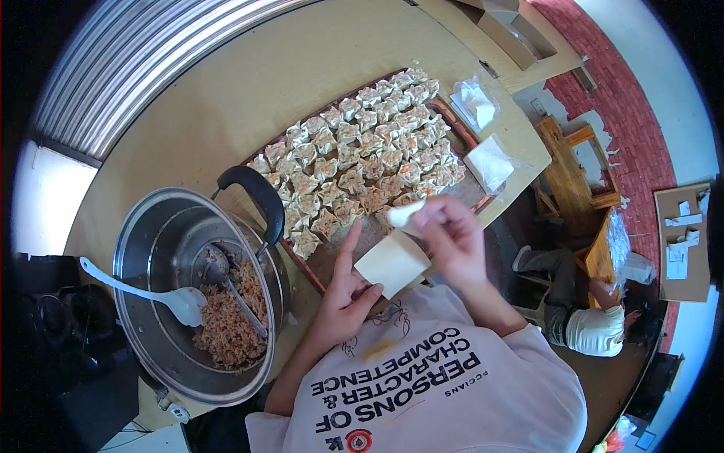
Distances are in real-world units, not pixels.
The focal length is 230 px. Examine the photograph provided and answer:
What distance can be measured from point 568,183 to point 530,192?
34.3cm

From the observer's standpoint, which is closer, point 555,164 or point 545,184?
point 555,164

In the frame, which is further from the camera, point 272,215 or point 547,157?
point 547,157

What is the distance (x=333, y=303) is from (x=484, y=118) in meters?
0.43

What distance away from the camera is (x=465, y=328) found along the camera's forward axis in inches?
10.05

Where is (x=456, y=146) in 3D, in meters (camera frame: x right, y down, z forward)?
(0.152, -0.155, 0.380)

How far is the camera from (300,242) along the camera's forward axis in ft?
0.99

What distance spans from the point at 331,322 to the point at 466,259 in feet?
0.56

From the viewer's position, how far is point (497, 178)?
1.156ft

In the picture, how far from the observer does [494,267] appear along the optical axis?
4.946 feet

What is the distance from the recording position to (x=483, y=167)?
337mm

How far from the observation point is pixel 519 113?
0.41 m

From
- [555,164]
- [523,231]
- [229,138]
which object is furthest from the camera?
[523,231]

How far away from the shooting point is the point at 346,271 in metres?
0.27

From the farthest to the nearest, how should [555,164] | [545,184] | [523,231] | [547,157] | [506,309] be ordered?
[523,231] → [545,184] → [555,164] → [547,157] → [506,309]

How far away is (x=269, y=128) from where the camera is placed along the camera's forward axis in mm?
337

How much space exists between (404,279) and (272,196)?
196 mm

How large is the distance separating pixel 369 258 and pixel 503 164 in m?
0.29

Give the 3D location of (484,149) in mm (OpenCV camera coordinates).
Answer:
(191, -141, 345)

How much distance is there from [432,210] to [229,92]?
46.2cm

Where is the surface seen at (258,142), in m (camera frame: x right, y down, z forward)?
(-0.190, -0.148, 0.332)

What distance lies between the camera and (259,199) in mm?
192

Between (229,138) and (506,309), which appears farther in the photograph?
(229,138)
